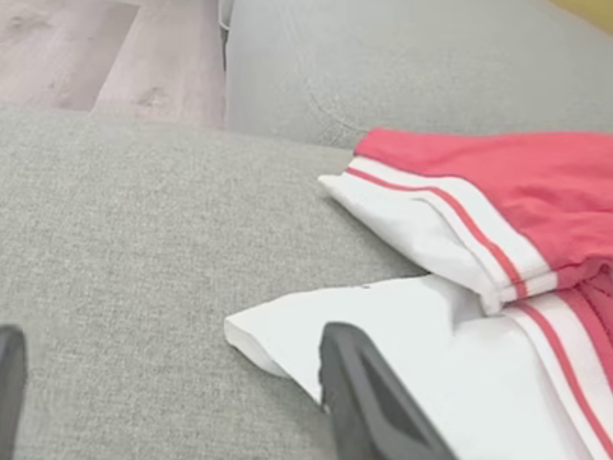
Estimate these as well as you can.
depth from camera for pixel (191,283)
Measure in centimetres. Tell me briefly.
In this image, the depth of pixel (191,283) is roughly 28.4 centimetres.
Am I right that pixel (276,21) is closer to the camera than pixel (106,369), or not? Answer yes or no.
no
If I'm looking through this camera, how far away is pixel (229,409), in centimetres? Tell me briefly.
The range from the camera to pixel (229,409) is 23.0 centimetres.
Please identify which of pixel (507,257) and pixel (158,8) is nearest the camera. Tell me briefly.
Looking at pixel (507,257) and pixel (158,8), the camera sits closer to pixel (507,257).
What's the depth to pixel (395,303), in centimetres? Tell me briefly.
Pixel (395,303) is at a depth of 28.3 centimetres.
